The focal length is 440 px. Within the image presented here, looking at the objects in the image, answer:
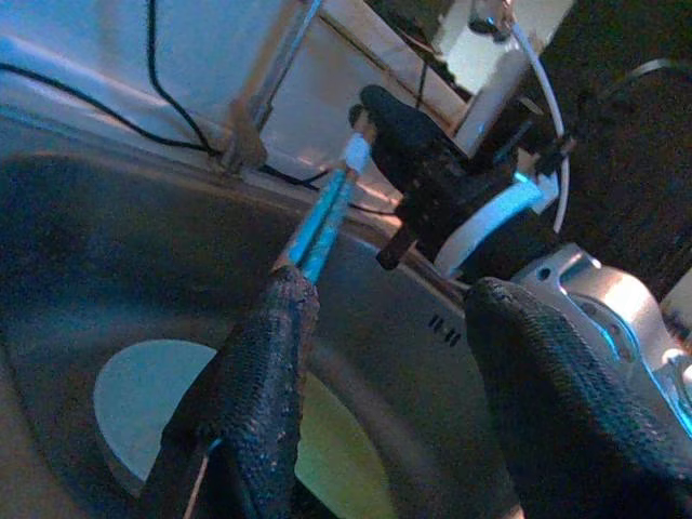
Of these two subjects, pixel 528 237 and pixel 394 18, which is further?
pixel 394 18

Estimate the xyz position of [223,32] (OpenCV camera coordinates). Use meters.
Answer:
(-0.131, -0.238, 0.448)

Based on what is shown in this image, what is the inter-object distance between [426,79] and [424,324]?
34.9 cm

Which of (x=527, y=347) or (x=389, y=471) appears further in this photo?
(x=389, y=471)

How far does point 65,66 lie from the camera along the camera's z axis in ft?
1.244

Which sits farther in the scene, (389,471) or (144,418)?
(389,471)

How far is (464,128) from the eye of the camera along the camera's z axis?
2.000ft

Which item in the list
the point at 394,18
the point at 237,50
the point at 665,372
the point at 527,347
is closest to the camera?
the point at 527,347

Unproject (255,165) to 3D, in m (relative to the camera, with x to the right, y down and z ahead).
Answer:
(-0.100, -0.103, 0.462)

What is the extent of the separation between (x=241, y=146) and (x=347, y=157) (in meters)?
0.269

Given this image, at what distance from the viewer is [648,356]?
7.28 inches

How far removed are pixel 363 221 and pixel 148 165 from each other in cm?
32.8

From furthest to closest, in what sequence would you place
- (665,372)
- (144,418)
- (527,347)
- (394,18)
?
(394,18) → (144,418) → (665,372) → (527,347)

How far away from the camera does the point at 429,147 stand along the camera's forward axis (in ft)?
0.755

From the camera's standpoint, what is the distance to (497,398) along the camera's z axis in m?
0.082

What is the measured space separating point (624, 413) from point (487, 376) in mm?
30

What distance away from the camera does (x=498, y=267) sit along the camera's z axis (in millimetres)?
211

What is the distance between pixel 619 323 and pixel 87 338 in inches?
15.75

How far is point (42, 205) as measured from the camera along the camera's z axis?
32.0 cm

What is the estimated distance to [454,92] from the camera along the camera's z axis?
68.7cm

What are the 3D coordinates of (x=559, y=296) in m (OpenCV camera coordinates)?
(0.093, 0.015, 0.191)

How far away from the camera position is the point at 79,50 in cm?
38.4

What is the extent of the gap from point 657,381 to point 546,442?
0.154 meters
